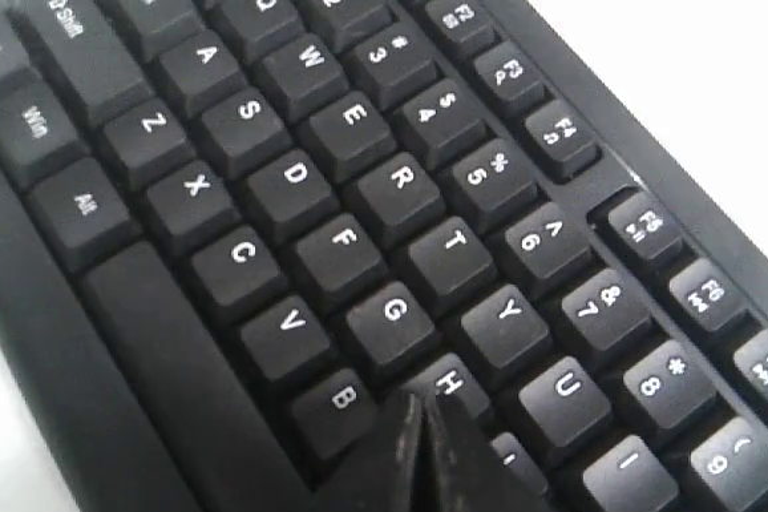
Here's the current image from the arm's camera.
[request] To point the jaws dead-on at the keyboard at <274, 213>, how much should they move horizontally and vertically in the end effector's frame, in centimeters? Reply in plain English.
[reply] Go 3.1 cm left and 4.1 cm up.
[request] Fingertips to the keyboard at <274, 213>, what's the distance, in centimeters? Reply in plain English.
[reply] That's about 6.2 cm.
